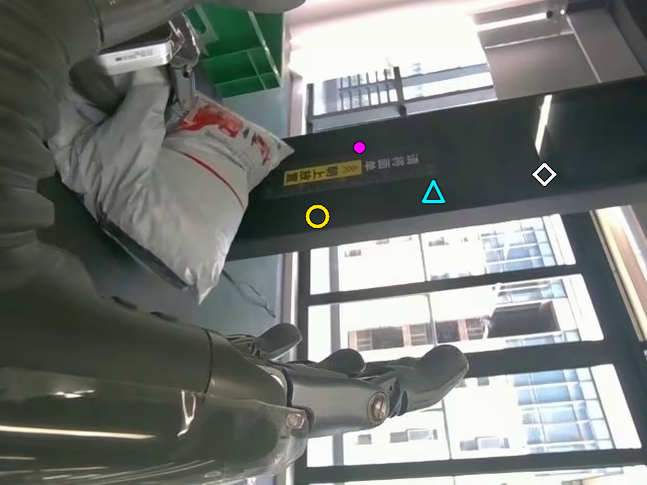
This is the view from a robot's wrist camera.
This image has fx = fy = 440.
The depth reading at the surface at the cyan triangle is 43.0 centimetres.
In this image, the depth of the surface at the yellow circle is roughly 45.4 centimetres.
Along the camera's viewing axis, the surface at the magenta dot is 48.7 centimetres out.
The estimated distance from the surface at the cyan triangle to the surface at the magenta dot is 10.6 centimetres.
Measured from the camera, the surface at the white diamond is 40.5 centimetres away.
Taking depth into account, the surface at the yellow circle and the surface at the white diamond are 22.6 centimetres apart.
